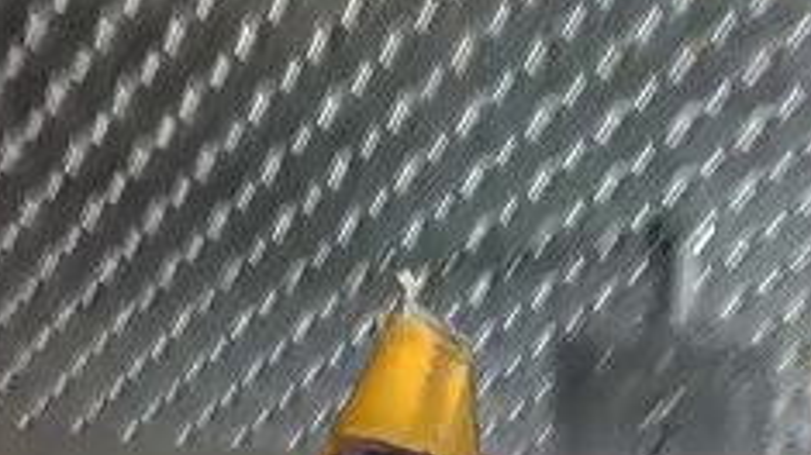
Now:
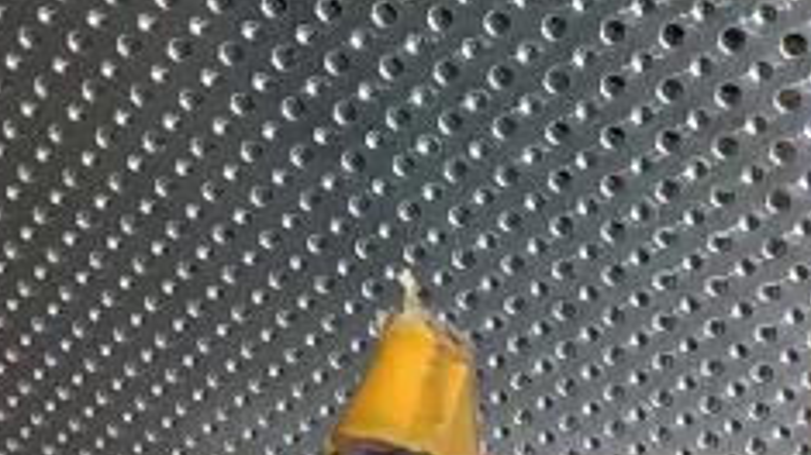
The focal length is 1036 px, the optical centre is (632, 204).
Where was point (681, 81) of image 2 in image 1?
out of view
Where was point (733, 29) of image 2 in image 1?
out of view
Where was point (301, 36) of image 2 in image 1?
out of view
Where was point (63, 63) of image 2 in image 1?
out of view
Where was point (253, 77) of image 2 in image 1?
out of view
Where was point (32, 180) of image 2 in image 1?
out of view
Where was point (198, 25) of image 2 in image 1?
out of view
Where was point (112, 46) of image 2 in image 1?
out of view
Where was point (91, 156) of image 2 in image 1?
out of view
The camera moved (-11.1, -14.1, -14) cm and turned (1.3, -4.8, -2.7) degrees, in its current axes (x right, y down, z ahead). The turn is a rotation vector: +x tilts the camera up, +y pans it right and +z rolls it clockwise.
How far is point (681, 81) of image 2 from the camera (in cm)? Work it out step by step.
Same point in image 1: out of view, so can't triangulate
Estimated depth ≈ 35.4 cm
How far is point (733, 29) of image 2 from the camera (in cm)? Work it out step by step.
Same point in image 1: out of view, so can't triangulate
Estimated depth ≈ 34.3 cm
